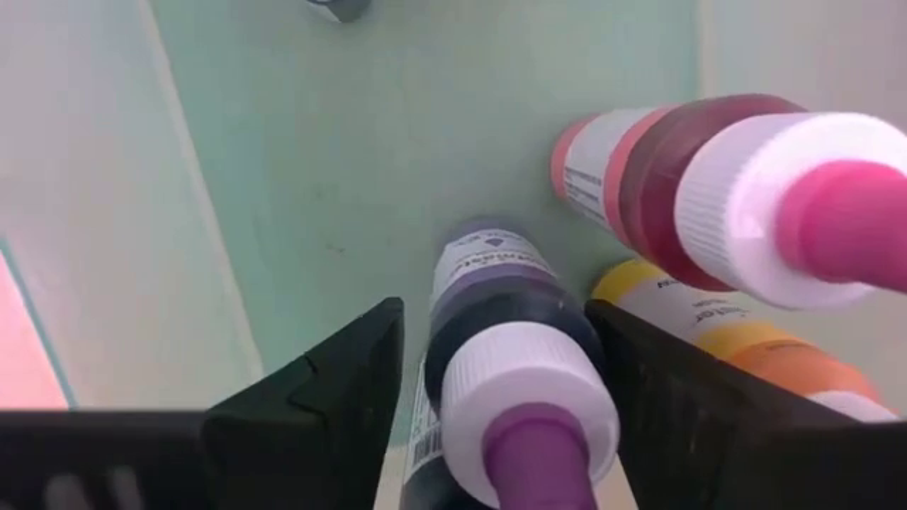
Q1. If this photo were flipped top-to-bottom, would the purple-capped bottle @ (513, 383) appear to the right or left of the pink-capped bottle @ (765, 176)?
A1. left

Q2. Would a hand coming straight in from the right edge of the frame pass the purple-capped bottle @ (513, 383)'s horizontal position before reaching the pink-capped bottle @ (765, 176)'s?
A2. no

Q3. Suppose you tipped the photo onto its side so its top edge faced right. Which of the purple-capped bottle @ (513, 383) or the pink-capped bottle @ (765, 176) would sit nearer the left edge?
A3. the purple-capped bottle

